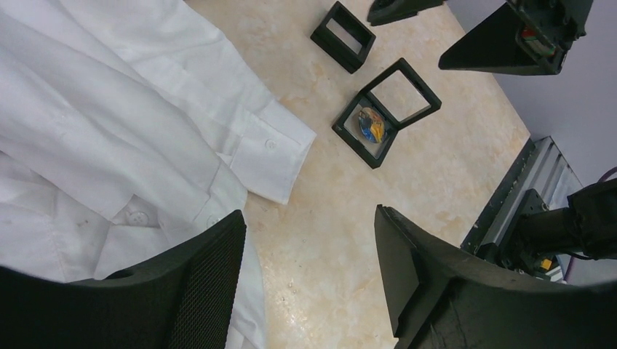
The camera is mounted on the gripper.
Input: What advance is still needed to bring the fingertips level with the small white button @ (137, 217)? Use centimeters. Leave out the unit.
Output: 2.5
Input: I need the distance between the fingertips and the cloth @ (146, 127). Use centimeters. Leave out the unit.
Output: 11.4
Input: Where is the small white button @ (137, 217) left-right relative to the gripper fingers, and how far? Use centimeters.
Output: 11.1 to the left
